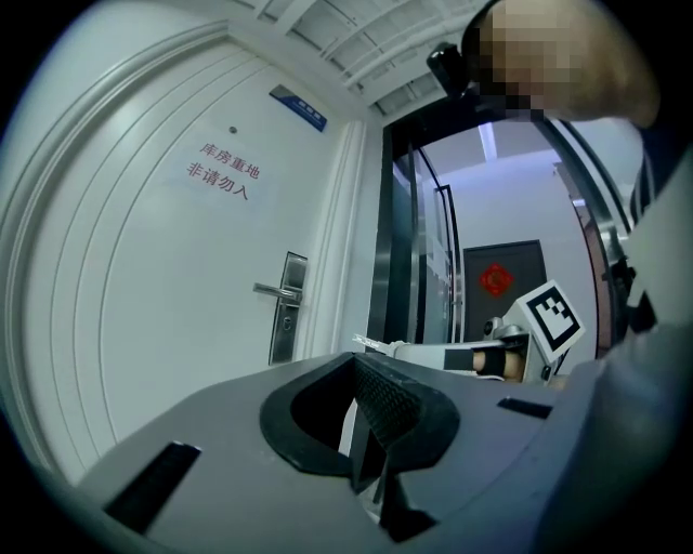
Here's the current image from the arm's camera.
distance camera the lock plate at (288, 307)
The depth is 455mm.
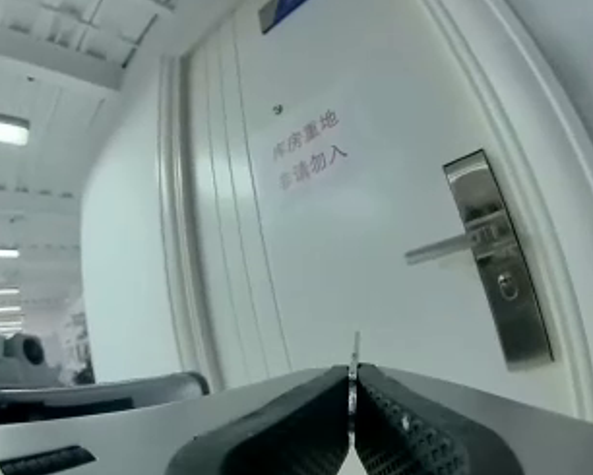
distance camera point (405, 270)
The depth is 458mm.
